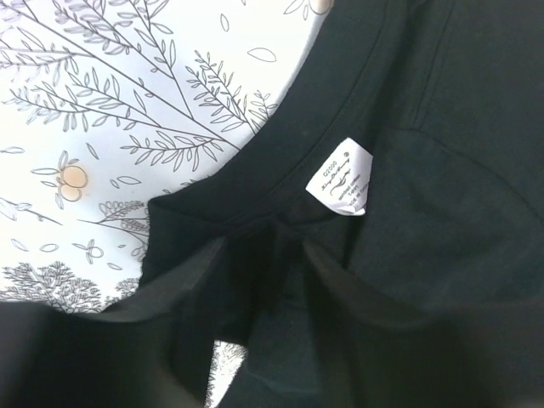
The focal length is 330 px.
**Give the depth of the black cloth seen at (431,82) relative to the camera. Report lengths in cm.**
13.7 centimetres

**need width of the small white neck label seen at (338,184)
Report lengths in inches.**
1.2 inches

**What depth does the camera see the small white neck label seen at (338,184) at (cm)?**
14.8 centimetres

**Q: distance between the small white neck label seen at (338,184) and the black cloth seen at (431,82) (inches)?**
2.2 inches

